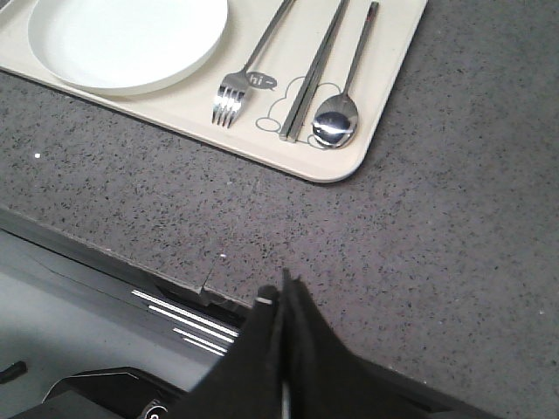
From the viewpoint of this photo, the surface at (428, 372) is 27.5 cm away.
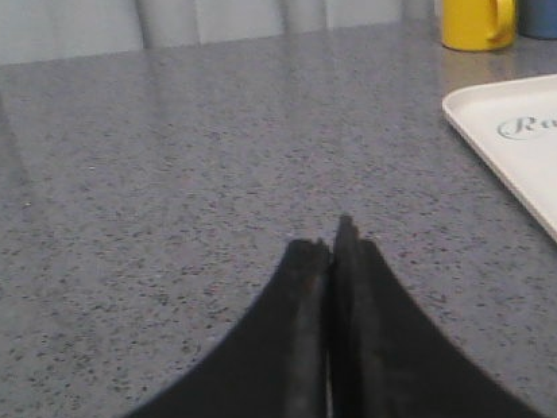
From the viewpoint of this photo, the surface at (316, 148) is 42.9 cm away.
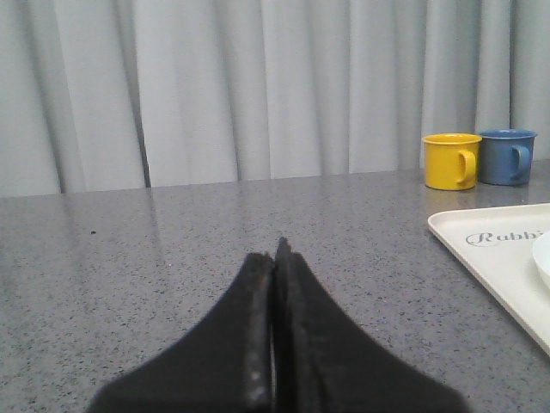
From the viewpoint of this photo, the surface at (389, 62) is 68.2 cm away.
